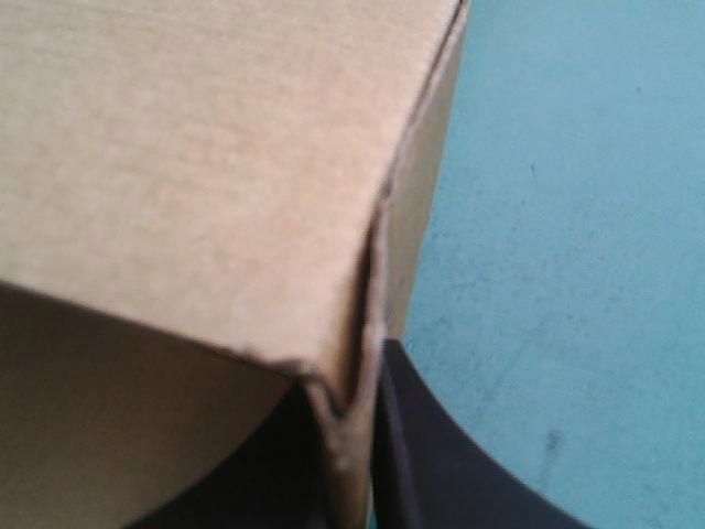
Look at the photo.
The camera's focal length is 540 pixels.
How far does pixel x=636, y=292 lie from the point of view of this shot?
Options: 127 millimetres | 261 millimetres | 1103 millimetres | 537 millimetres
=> 261 millimetres
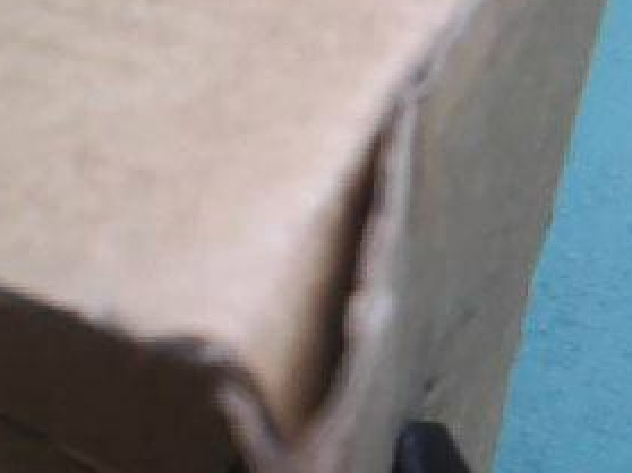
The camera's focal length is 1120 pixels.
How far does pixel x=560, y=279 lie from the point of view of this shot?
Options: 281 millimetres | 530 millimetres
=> 281 millimetres
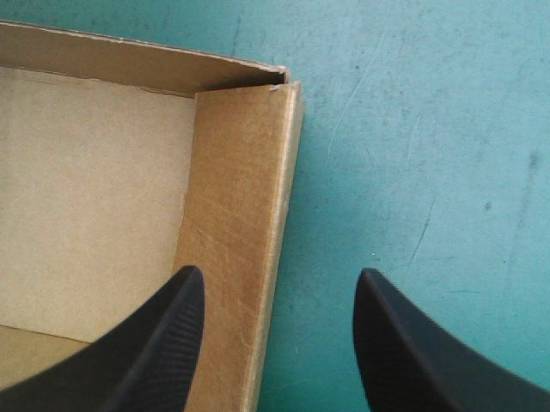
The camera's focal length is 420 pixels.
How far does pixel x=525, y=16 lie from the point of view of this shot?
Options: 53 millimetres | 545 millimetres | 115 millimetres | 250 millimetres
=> 250 millimetres
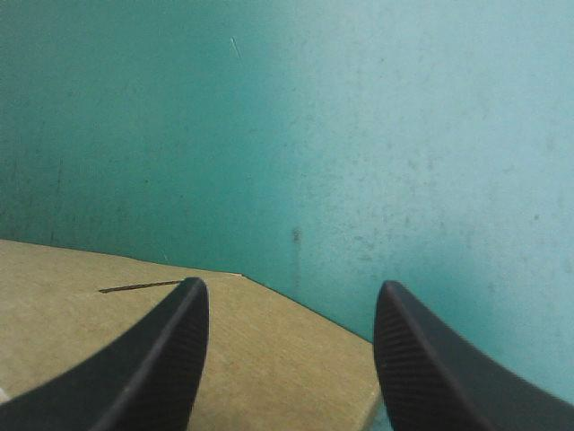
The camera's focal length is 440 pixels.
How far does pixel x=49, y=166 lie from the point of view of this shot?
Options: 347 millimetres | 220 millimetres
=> 347 millimetres
